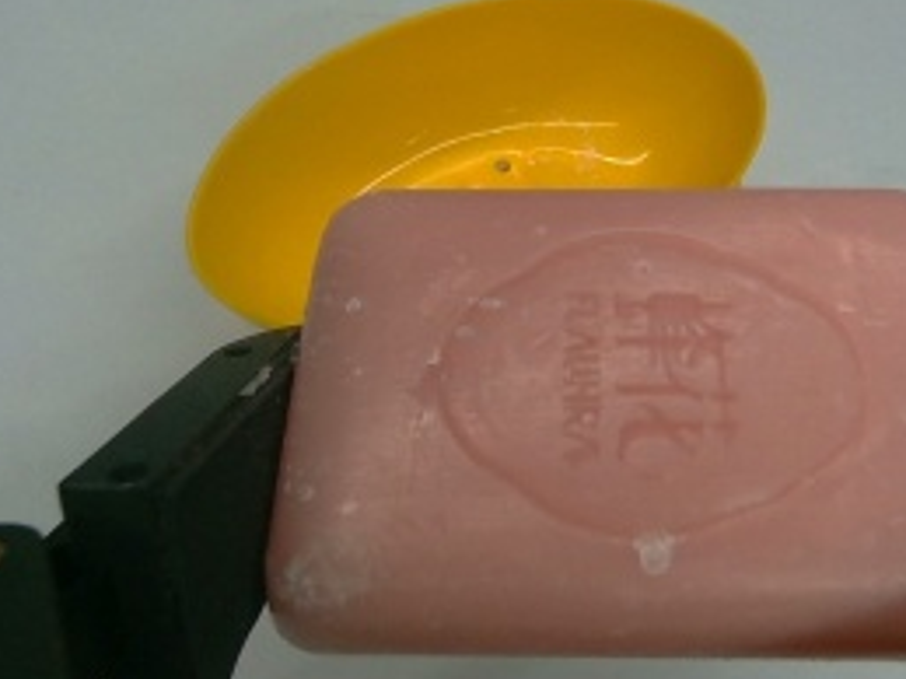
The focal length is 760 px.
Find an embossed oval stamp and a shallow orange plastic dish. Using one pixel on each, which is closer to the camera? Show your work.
Embossed oval stamp: pixel (648, 421), depth: about 7.5 cm
Shallow orange plastic dish: pixel (484, 124), depth: about 18.5 cm
Comparison: 7.5 < 18.5
Answer: embossed oval stamp
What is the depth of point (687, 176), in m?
0.18
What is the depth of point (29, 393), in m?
0.18
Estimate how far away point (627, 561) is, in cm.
6.9
